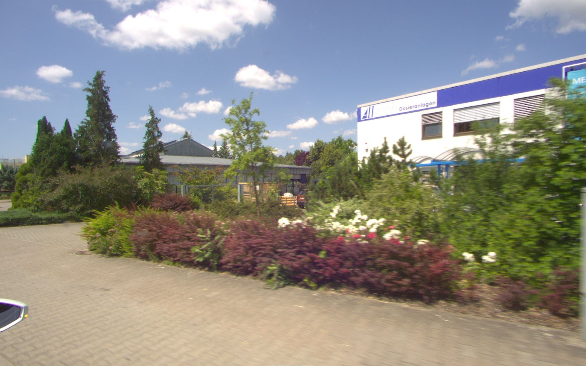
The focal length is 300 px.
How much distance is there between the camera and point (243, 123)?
794 cm

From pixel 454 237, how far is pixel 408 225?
1212 mm

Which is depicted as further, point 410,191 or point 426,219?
point 426,219

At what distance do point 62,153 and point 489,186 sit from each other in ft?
65.4

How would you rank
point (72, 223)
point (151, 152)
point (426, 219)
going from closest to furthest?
point (426, 219) < point (72, 223) < point (151, 152)

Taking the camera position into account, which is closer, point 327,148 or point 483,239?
point 483,239

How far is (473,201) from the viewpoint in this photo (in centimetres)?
576

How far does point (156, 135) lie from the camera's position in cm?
2041

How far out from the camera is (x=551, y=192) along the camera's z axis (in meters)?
3.97

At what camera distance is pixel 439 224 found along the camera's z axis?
5.79 metres

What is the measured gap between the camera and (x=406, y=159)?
8.04m

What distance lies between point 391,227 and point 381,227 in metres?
0.44

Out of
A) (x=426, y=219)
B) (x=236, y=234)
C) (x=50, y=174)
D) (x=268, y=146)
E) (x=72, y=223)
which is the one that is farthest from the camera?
(x=50, y=174)

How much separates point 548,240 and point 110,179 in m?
16.9

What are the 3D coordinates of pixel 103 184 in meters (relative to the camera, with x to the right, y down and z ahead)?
(-9.46, -0.21, 14.88)

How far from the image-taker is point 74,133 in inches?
743

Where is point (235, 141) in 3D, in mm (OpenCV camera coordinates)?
(-1515, -1196, 7856)

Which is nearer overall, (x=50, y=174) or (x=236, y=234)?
(x=236, y=234)

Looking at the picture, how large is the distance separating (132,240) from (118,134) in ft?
50.7

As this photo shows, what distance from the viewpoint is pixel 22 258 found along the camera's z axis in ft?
21.3

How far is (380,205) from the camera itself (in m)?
6.32

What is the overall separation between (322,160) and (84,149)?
97.7 feet

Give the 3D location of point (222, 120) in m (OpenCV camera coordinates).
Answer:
(-1.93, -1.78, 8.16)
